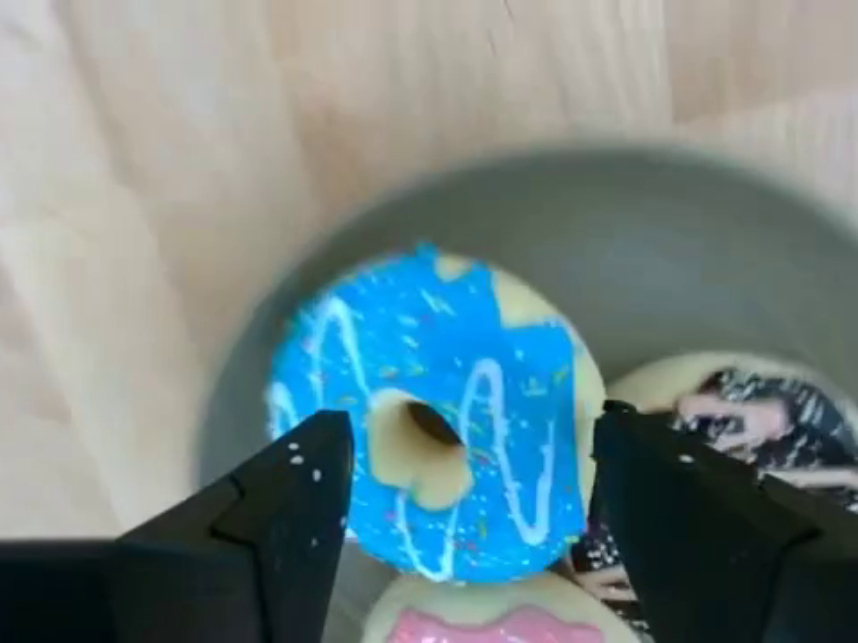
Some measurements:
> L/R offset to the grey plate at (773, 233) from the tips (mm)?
77 right
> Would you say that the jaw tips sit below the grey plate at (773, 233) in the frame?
yes
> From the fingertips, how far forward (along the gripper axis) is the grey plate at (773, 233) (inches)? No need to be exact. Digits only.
2
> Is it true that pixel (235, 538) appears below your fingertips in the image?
yes
